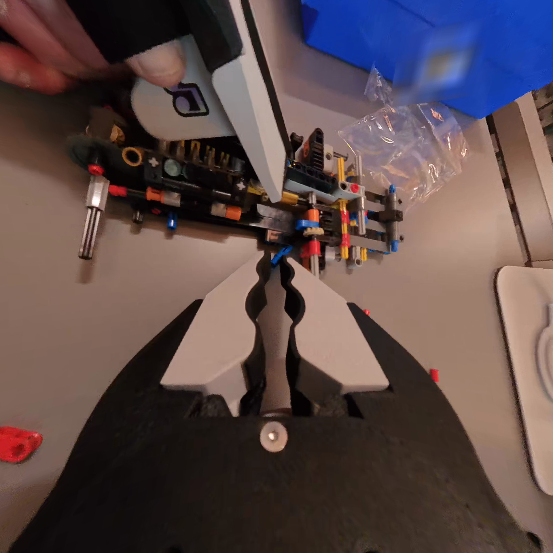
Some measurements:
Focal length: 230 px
What's the distance from my viewpoint to point (392, 545)? Report lengths in centimetres. Round it. Don't use digits.
Four centimetres
What's the distance from my viewpoint to the white tray seen at (526, 359)? Report lengths in centimetres. Round it. Don't use digits.
Twenty-five centimetres
What's the distance from my viewpoint to the model seen at (329, 209)? Report lengths in centimetres. Round it. Don't use digits.
Fifteen centimetres
What's the distance from my viewpoint to point (142, 240)? Report lengths in centimetres. Round it. Don't use digits.
Thirteen centimetres
What's the distance from my viewpoint to point (290, 403)? Report lengths in centimetres. Round it. Don't use digits.
Fourteen centimetres
What's the distance from my viewpoint to point (309, 352)? Report lengths in centimetres. Round it. Don't use digits.
Seven centimetres
